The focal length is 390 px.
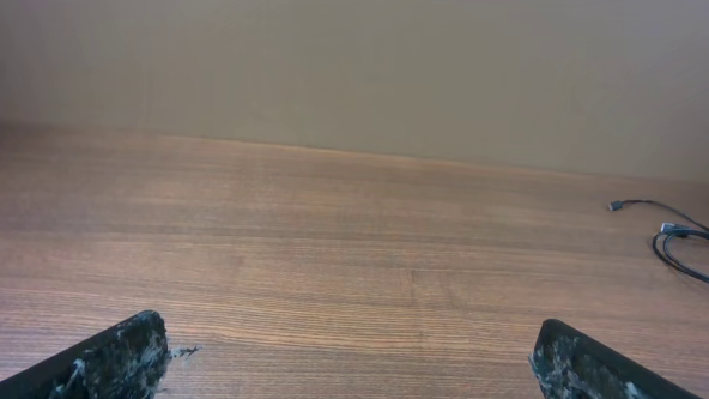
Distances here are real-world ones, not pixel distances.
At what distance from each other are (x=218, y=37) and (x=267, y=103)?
0.11 m

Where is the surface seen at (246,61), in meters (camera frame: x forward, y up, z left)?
(0.555, 0.197, 0.155)

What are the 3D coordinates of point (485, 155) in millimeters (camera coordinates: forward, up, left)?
(635, 73, -215)

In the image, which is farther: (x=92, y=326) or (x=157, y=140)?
(x=157, y=140)

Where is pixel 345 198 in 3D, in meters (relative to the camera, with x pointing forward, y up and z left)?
(0.494, 0.002, 0.011)

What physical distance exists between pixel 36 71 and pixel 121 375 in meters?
0.67

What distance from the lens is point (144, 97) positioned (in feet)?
1.91

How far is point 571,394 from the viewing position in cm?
8.2

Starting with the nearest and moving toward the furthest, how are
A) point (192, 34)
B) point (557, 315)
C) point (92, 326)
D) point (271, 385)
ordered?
point (271, 385) < point (92, 326) < point (557, 315) < point (192, 34)

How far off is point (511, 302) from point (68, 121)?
2.207ft

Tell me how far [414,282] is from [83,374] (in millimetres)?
325

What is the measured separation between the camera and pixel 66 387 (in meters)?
0.06

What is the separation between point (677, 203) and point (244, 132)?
26.53 inches

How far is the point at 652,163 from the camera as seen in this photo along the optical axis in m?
0.65

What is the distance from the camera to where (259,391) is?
260mm

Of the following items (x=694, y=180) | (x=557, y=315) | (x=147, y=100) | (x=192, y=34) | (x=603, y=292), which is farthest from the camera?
(x=694, y=180)

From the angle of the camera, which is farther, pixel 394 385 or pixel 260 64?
pixel 260 64

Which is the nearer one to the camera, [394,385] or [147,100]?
[394,385]

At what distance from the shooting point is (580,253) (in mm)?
441

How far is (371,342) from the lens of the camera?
0.30m

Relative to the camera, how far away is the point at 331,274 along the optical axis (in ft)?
1.21

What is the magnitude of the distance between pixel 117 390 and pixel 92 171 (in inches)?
19.73

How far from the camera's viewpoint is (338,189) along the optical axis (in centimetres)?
51.1
